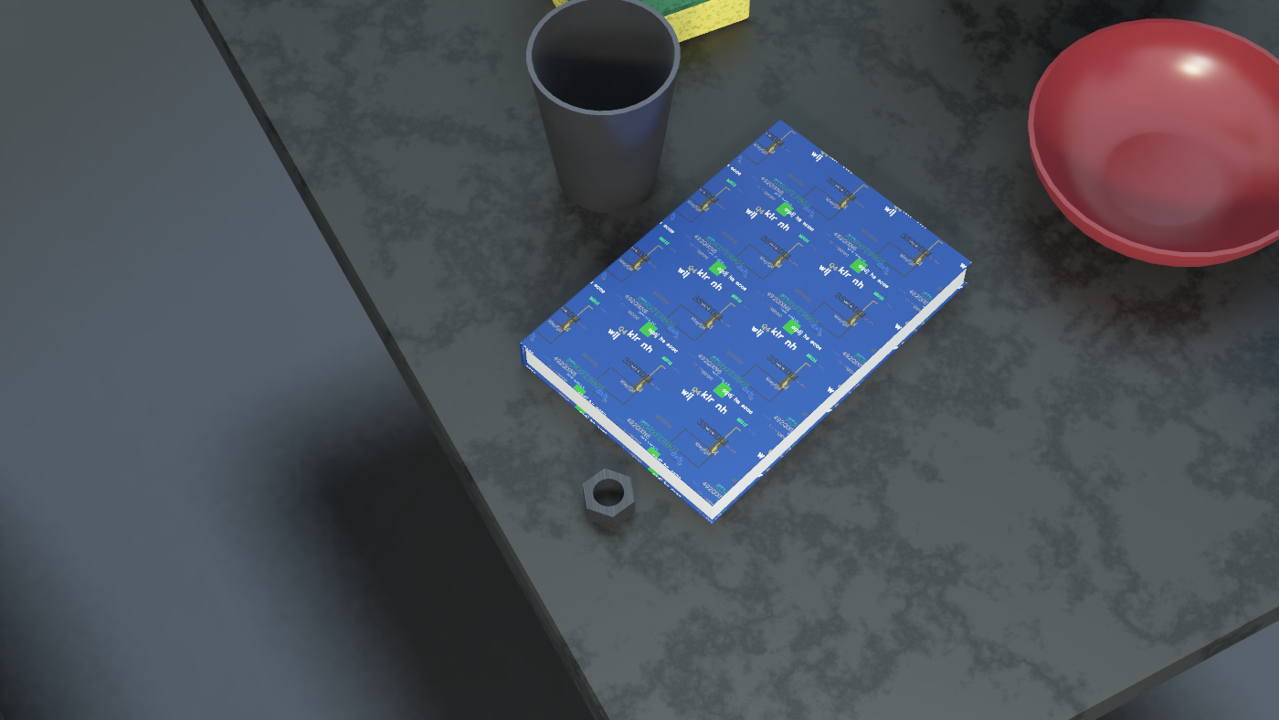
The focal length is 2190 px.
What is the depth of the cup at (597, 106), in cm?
117.8
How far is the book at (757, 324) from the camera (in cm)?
126.7
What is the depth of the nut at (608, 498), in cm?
118.8
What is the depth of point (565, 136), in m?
1.204
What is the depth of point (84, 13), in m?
2.350
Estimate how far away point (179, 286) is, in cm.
216.8
